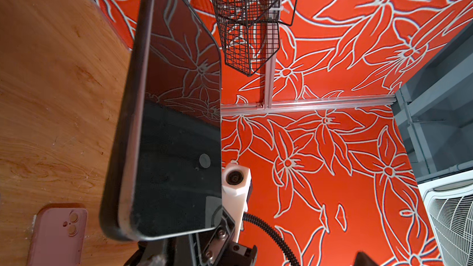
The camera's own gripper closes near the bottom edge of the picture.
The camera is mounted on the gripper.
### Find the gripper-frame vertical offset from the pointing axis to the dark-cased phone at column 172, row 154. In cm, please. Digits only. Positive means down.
-4.6

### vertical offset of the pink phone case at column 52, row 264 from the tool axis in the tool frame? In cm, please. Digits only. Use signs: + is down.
+18.2

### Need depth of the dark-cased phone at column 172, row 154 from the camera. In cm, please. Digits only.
9.4

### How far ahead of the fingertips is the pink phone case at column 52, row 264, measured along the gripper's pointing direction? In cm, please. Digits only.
12.6

